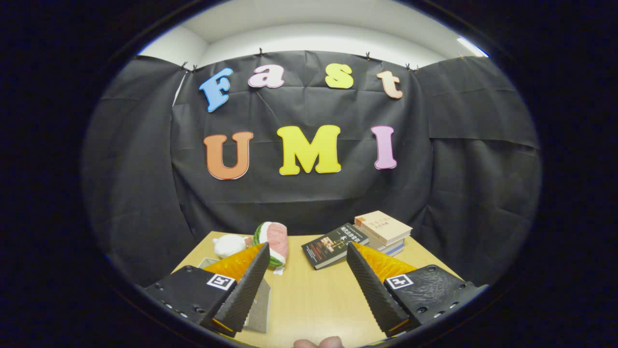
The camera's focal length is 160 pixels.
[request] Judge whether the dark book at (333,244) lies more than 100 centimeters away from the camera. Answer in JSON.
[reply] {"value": false}
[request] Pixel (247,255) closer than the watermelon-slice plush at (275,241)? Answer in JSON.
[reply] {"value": true}
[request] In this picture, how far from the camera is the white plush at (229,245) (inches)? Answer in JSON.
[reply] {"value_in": 20.1}
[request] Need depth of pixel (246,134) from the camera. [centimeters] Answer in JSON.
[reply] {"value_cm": 80.4}
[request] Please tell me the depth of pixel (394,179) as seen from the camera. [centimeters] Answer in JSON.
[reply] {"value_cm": 91.1}
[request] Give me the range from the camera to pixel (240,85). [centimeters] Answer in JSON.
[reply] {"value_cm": 73.8}
